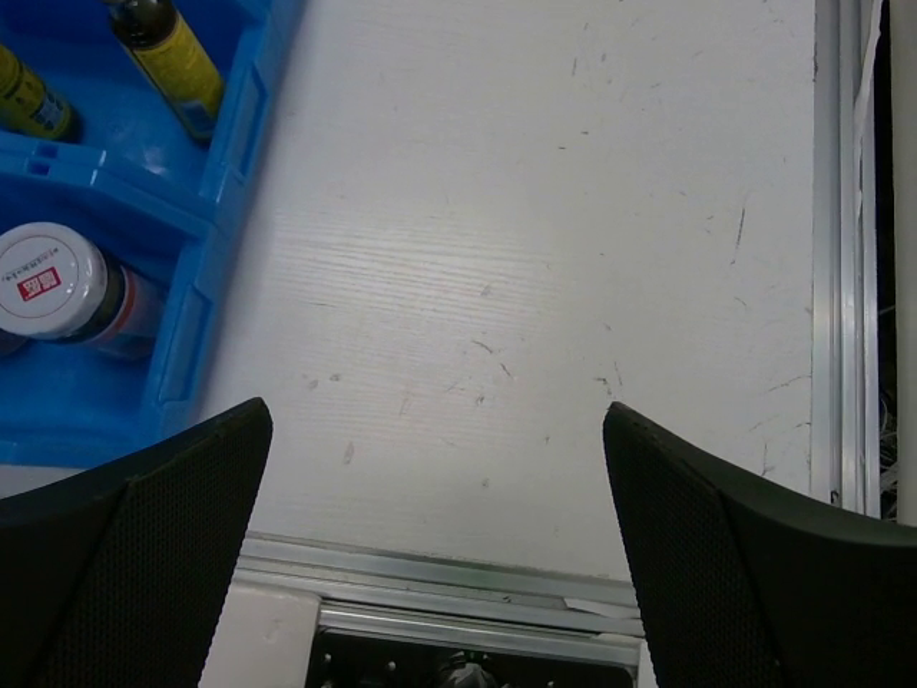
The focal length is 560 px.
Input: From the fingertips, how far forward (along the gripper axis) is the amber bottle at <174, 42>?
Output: I'd say 25.0 cm.
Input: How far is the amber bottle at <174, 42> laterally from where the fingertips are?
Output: Looks like 15.5 cm left.
